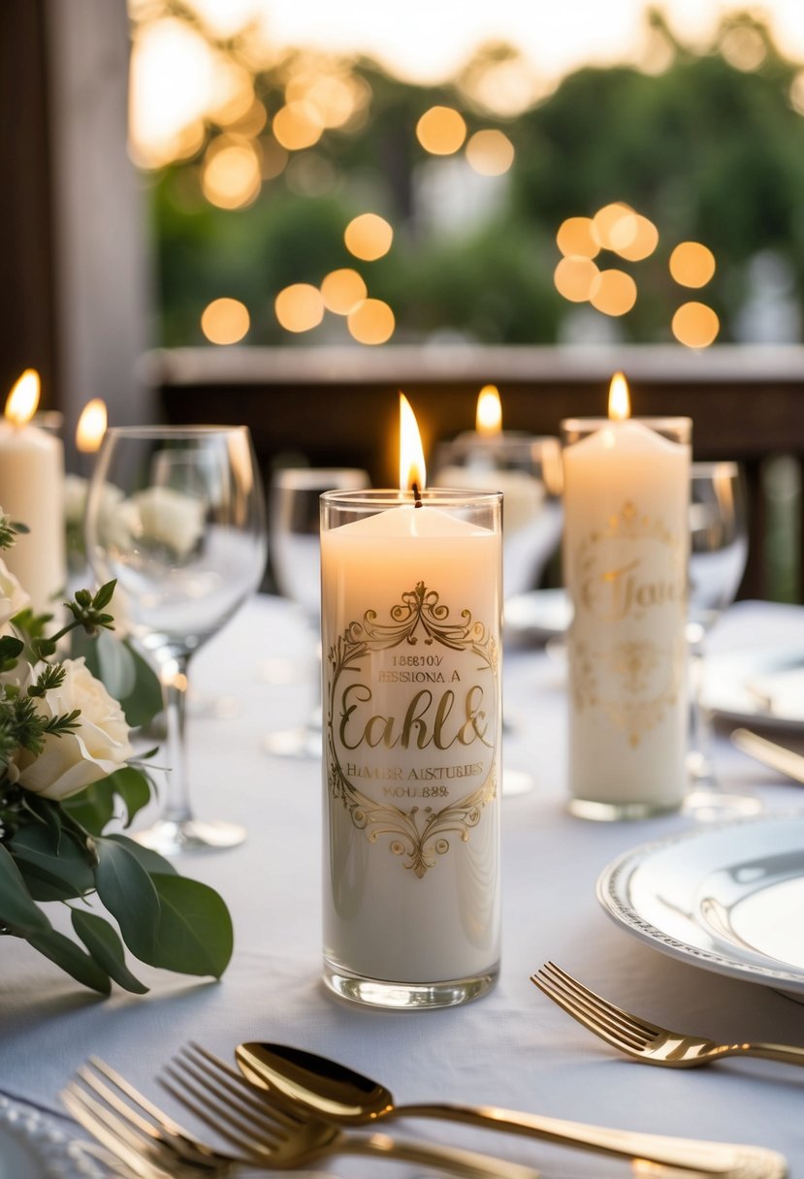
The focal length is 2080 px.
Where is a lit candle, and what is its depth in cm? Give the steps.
Pixel: (410, 738)
Edges: (405, 403), (410, 1003)
Size in pixels = sqrt((410 - 405)**2 + (1003 - 403)**2) = 600 px
Real size ~ 22.0 cm
Distance = focal length * real size / size in pixels = 2080 * 22.0 / 600 = 76.3 cm
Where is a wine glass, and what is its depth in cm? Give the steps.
Pixel: (176, 571)
Edges: (176, 426), (184, 850)
Size in pixels = sqrt((184 - 176)**2 + (850 - 426)**2) = 424 px
Real size ~ 20.0 cm
Distance = focal length * real size / size in pixels = 2080 * 20.0 / 424 = 98.1 cm
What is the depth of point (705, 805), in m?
1.025
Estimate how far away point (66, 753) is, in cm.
74.7
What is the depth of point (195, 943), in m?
0.777
